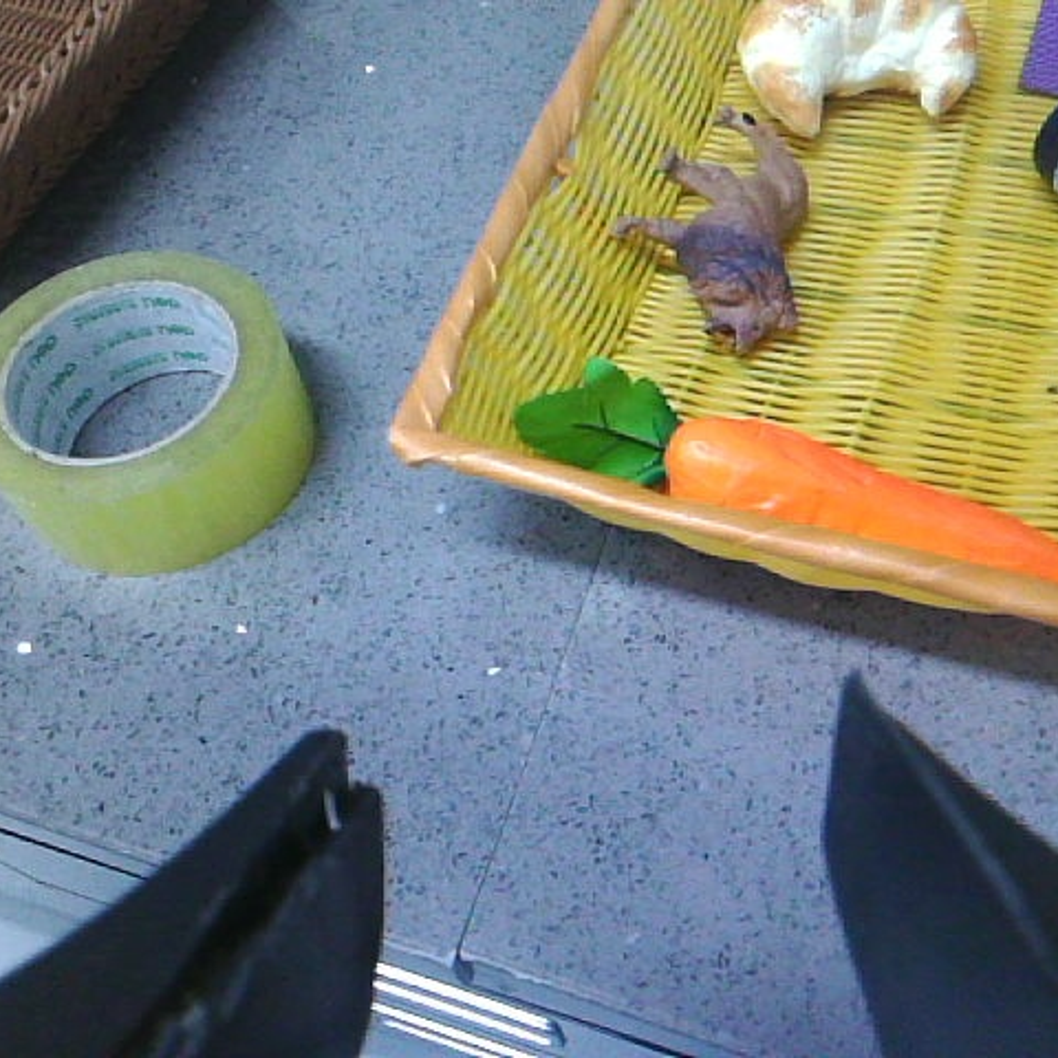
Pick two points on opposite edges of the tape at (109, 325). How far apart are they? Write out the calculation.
Actual size ≈ 11.8 cm
Edge pixels: (73, 269), (192, 565)
Size in the image = √((192 - 73)² + (565 - 269)²) = 319 px
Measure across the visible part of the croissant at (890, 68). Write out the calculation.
Actual size ≈ 9.6 cm
Edge pixels: (743, 68), (975, 68)
Size in the image = 975 - 743 = 232 px
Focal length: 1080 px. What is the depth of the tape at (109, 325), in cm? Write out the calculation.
Depth = focal length · actual size / size in the image = 1080 · 11.8 / 319 = 39.9 cm
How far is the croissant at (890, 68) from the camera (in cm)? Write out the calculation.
Depth = focal length · actual size / size in the image = 1080 · 9.6 / 232 = 44.7 cm
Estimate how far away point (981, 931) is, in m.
0.076
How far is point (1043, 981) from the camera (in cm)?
6.7
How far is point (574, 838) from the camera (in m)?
0.326
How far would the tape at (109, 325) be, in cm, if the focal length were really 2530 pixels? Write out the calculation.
Depth = focal length · actual size / size in the image = 2530 · 11.8 / 319 = 93.6 cm
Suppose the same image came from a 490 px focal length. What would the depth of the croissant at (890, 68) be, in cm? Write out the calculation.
Depth = focal length · actual size / size in the image = 490 · 9.6 / 232 = 20.3 cm
